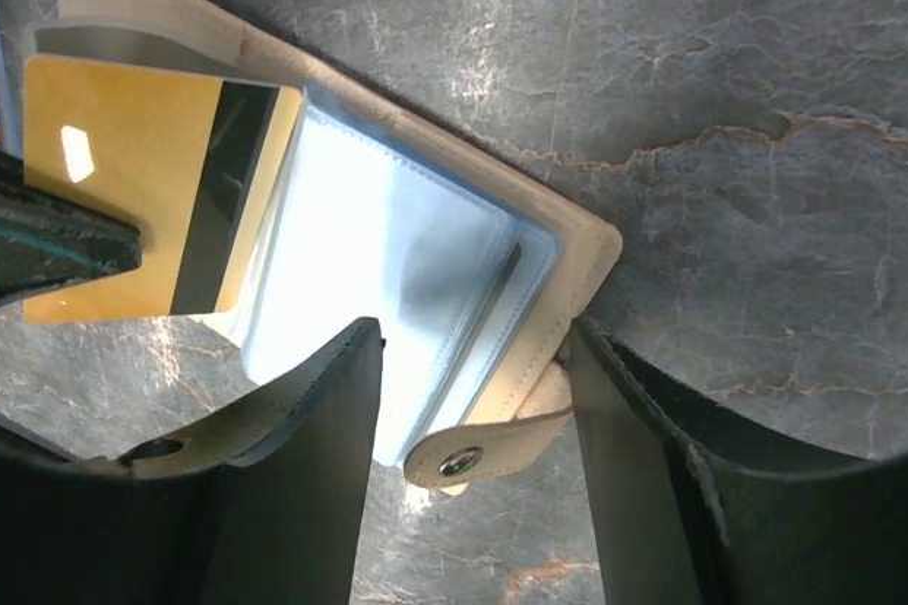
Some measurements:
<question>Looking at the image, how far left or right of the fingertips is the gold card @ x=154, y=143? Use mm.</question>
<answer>left: 73 millimeters</answer>
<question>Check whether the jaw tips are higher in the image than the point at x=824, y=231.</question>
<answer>no</answer>
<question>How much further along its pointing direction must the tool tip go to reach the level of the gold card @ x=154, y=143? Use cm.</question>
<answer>roughly 2.9 centimeters</answer>
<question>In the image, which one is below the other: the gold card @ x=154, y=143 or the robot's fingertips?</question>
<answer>the robot's fingertips</answer>
